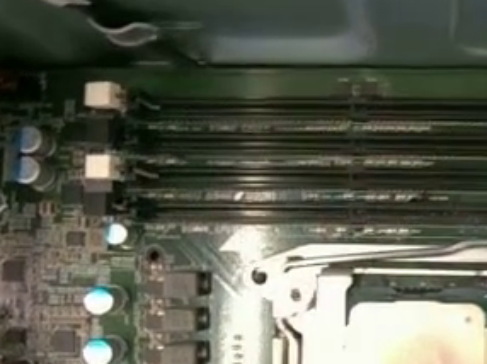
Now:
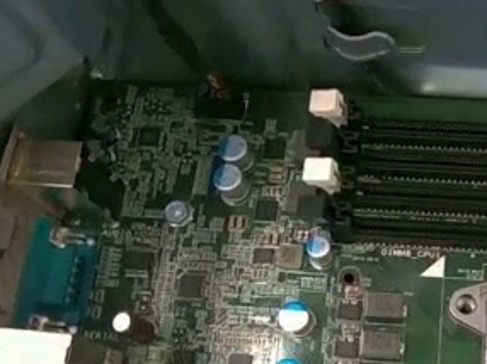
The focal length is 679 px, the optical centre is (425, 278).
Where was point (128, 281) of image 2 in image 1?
out of view
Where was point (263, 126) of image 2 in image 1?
[62, 108]
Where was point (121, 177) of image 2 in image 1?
out of view
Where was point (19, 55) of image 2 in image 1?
out of view
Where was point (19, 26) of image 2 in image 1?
out of view
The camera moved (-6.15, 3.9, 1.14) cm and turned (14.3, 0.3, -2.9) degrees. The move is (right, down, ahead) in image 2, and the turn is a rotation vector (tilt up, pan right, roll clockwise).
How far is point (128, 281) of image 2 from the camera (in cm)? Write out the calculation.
In image 1: out of view, so can't triangulate
Depth ≈ 18.4 cm
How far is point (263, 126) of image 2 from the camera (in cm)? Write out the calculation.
In image 1: (62, 108)
Lens distortion: small
Without the rotation = (62, 108) rotated by (-14.3, -0.3, 2.9) degrees = (74, 263)
Parallax in x = 74 - 263 = -189 px
Pixels from centre = 74 - 425 = -351 px
Depth = (focal length × move right - pixels from centre × move ahead) / parallax = (679 × (-6.15) - (-351) × 1.14) / (-189) = (-4175.85 - (-400.14)) / (-189) = -3775.71 / (-189) = 20.0 cm
